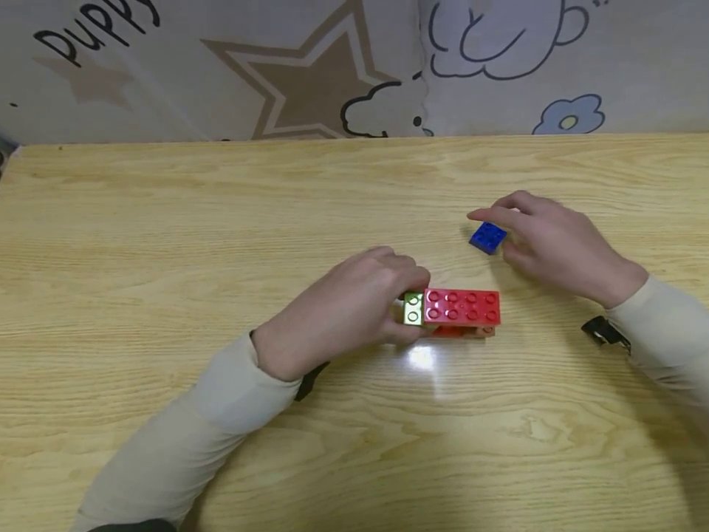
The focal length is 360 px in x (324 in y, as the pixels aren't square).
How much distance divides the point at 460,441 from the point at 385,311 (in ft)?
0.652

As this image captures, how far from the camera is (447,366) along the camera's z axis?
0.384 meters

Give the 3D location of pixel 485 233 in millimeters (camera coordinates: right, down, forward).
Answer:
(156, -43, 417)

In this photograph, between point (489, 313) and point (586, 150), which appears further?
point (586, 150)

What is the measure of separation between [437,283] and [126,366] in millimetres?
352

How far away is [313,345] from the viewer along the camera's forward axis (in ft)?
0.843

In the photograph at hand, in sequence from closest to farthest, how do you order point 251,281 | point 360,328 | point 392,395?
1. point 360,328
2. point 392,395
3. point 251,281

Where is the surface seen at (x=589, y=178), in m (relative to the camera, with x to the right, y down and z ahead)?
(0.312, -0.130, 0.449)

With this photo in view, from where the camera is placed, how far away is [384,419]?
0.373m

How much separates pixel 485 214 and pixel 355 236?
0.524 ft

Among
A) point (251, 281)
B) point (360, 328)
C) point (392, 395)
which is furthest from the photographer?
point (251, 281)

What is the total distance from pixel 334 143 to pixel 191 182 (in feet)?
0.636

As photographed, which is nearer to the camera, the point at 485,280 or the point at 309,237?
the point at 485,280

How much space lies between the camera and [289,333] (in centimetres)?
25.8

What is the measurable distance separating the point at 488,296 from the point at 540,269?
0.074 m

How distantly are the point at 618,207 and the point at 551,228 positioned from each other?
0.199 m

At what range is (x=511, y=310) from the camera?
0.397 meters

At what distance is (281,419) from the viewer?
386 mm

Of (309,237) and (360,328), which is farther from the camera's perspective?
(309,237)

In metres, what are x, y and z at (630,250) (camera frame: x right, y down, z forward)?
(0.337, -0.021, 0.406)

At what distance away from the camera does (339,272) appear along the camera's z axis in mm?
285

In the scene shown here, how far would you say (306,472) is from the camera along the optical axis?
1.190 ft

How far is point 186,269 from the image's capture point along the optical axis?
0.457 metres
